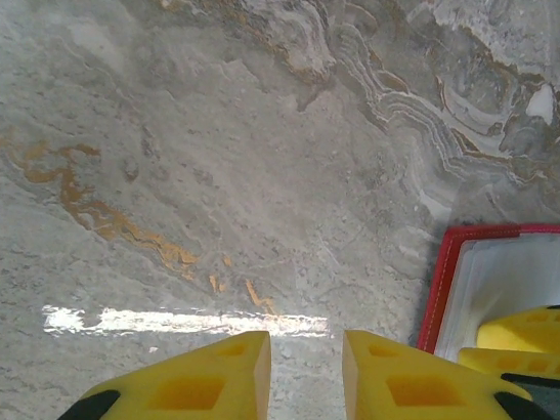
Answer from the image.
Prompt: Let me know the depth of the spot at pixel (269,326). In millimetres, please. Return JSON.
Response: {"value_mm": 167}

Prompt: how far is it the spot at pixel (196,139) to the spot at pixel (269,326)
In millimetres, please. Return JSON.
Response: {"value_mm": 82}

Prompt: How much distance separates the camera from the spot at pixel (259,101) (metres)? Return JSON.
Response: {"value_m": 0.142}

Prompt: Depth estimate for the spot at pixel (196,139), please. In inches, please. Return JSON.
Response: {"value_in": 5.4}

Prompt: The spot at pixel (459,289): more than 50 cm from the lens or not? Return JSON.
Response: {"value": false}

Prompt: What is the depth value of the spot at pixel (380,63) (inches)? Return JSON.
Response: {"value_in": 6.1}

